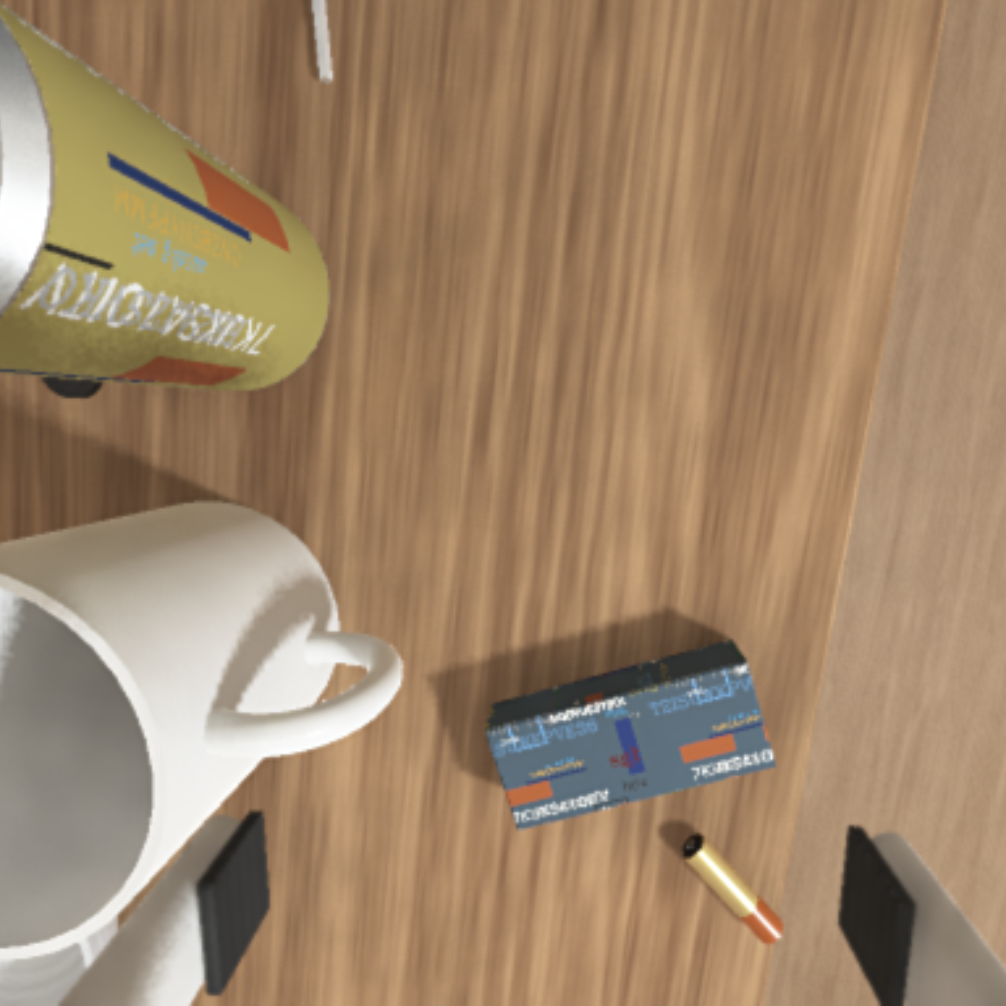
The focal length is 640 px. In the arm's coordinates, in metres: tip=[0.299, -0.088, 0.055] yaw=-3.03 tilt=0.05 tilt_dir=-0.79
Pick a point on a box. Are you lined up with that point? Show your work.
Box: pixel (630, 734)
Spot straight below the gripper: (568, 594)
Gap right in the image: about 0.021 m
Gap up in the image: about -0.042 m
Image right, in the arm's axes = (cos(yaw), sin(yaw)) = (cos(-3.03), sin(-3.03)) = (-0.994, -0.111)
Image up, in the arm's axes = (-sin(yaw), cos(yaw)) = (0.111, -0.994)
Move = gap right * image right + gap up * image up = 0.021 * (-0.994, -0.111) + (-0.042) * (0.111, -0.994) = (-0.026, 0.039) m
New position = tip + move = (0.299, -0.088) + (-0.026, 0.039) = (0.273, -0.049) m
Length of the move = sqrt((-0.026)^2 + 0.039^2) = 0.047 m
Lined up (within 0.02 m)? 0.047 >= 0.02, so no
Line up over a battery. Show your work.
Battery: pixel (732, 889)
Spot straight below the gripper: (568, 594)
Gap right in the image: about 0.060 m
Gap up in the image: about -0.103 m
Image right, in the arm's axes = (cos(yaw), sin(yaw)) = (cos(-3.03), sin(-3.03)) = (-0.994, -0.111)
Image up, in the arm's axes = (-sin(yaw), cos(yaw)) = (0.111, -0.994)
Move = gap right * image right + gap up * image up = 0.060 * (-0.994, -0.111) + (-0.103) * (0.111, -0.994) = (-0.071, 0.096) m
New position = tip + move = (0.299, -0.088) + (-0.071, 0.096) = (0.228, 0.008) m
Length of the move = sqrt((-0.071)^2 + 0.096^2) = 0.119 m
Already lined up (within 0.02 m)? 0.119 >= 0.02, so no
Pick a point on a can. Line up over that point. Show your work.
Can: pixel (66, 221)
Spot straight below the gripper: (568, 594)
Gap right in the image: about -0.082 m
Gap up in the image: about 0.093 m
Image right, in the arm's axes = (cos(yaw), sin(yaw)) = (cos(-3.03), sin(-3.03)) = (-0.994, -0.111)
Image up, in the arm's axes = (-sin(yaw), cos(yaw)) = (0.111, -0.994)
Move = gap right * image right + gap up * image up = -0.082 * (-0.994, -0.111) + 0.093 * (0.111, -0.994) = (0.092, -0.083) m
New position = tip + move = (0.299, -0.088) + (0.092, -0.083) = (0.391, -0.171) m
Length of the move = sqrt(0.092^2 + (-0.083)^2) = 0.124 m
Already lined up (within 0.02 m)? 0.124 >= 0.02, so no
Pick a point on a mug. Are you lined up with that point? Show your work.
Mug: pixel (56, 737)
Spot straight below the gripper: (568, 594)
Gap right in the image: about -0.163 m
Gap up in the image: about -0.042 m
Image right, in the arm's axes = (cos(yaw), sin(yaw)) = (cos(-3.03), sin(-3.03)) = (-0.994, -0.111)
Image up, in the arm's axes = (-sin(yaw), cos(yaw)) = (0.111, -0.994)
Move = gap right * image right + gap up * image up = -0.163 * (-0.994, -0.111) + (-0.042) * (0.111, -0.994) = (0.157, 0.060) m
New position = tip + move = (0.299, -0.088) + (0.157, 0.060) = (0.456, -0.028) m
Length of the move = sqrt(0.157^2 + 0.060^2) = 0.168 m
Lined up (within 0.02 m)? 0.168 >= 0.02, so no
